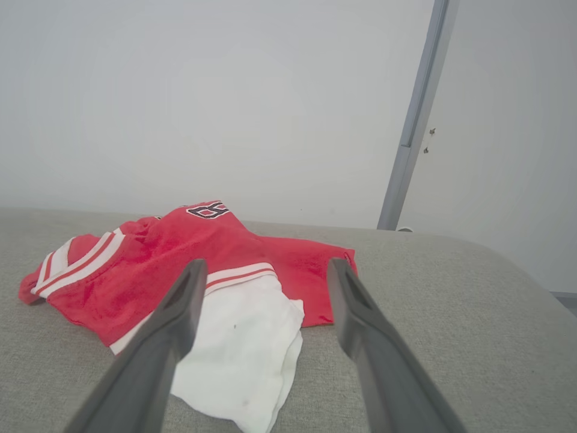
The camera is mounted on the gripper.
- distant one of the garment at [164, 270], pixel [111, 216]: Pixel [111, 216].
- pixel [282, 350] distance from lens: 21.3 centimeters.
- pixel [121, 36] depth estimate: 47.1 centimeters.
